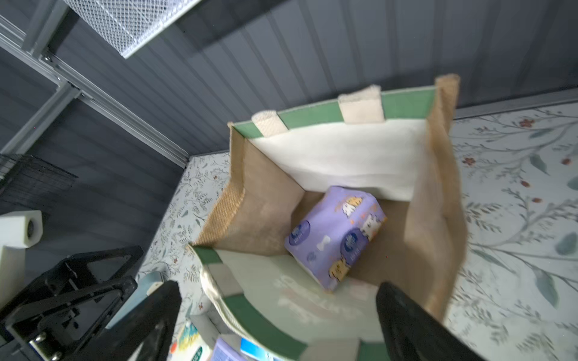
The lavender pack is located 201 mm from the end effector's fingertips.
